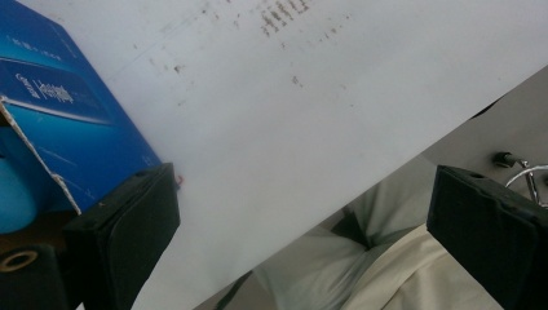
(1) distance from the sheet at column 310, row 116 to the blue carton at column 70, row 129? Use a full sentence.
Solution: The distance of the sheet at column 310, row 116 from the blue carton at column 70, row 129 is about 24 centimeters.
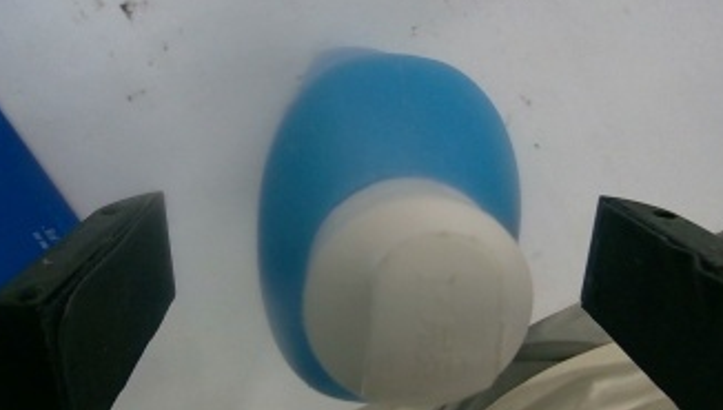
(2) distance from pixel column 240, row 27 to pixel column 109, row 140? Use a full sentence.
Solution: The distance of pixel column 240, row 27 from pixel column 109, row 140 is about 9 centimeters.
